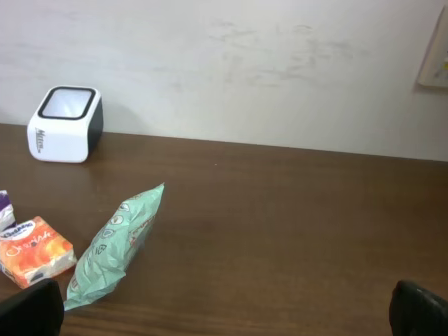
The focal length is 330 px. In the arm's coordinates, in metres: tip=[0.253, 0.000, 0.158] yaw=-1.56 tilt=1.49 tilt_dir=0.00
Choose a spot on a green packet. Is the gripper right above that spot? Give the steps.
Green packet: at (103, 261)
Going straight down, the gripper lands: below the picture
Error right in the picture ~ -0.090 m
Error up in the picture ~ 0.131 m
Picture right, in the arm's axes = (cos(yaw), sin(yaw)) = (cos(-1.56), sin(-1.56)) = (0.011, -1.000)
Picture up, in the arm's axes = (-sin(yaw), cos(yaw)) = (1.000, 0.011)
Move = error right * picture right + error up * picture up = -0.090 * (0.011, -1.000) + 0.131 * (1.000, 0.011) = (0.130, 0.091) m
New position = tip + move = (0.253, 0.000) + (0.130, 0.091) = (0.383, 0.091) m
Distance to move = sqrt(0.130**2 + 0.091**2) = 0.159 m
Lined up (within 0.02 m)? 0.159 >= 0.02, so no
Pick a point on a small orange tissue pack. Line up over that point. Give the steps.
Small orange tissue pack: at (30, 251)
Going straight down, the gripper lands: below the picture
Error right in the picture ~ -0.169 m
Error up in the picture ~ 0.162 m
Picture right, in the arm's axes = (cos(yaw), sin(yaw)) = (cos(-1.56), sin(-1.56)) = (0.011, -1.000)
Picture up, in the arm's axes = (-sin(yaw), cos(yaw)) = (1.000, 0.011)
Move = error right * picture right + error up * picture up = -0.169 * (0.011, -1.000) + 0.162 * (1.000, 0.011) = (0.160, 0.171) m
New position = tip + move = (0.253, 0.000) + (0.160, 0.171) = (0.413, 0.171) m
Distance to move = sqrt(0.160**2 + 0.171**2) = 0.234 m
Lined up before the move (within 0.02 m)? 0.234 >= 0.02, so no
